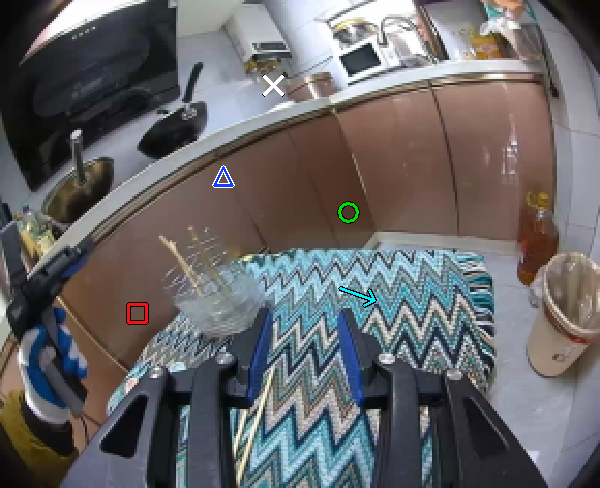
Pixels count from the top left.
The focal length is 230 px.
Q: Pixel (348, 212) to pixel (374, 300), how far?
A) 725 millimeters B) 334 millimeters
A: A) 725 millimeters
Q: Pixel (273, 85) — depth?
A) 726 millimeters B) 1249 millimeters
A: B) 1249 millimeters
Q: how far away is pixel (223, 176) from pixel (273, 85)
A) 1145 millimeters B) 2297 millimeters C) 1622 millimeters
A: A) 1145 millimeters
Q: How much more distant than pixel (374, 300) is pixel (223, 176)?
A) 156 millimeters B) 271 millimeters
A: B) 271 millimeters
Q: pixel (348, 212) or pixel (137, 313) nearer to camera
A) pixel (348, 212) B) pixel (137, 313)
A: B) pixel (137, 313)
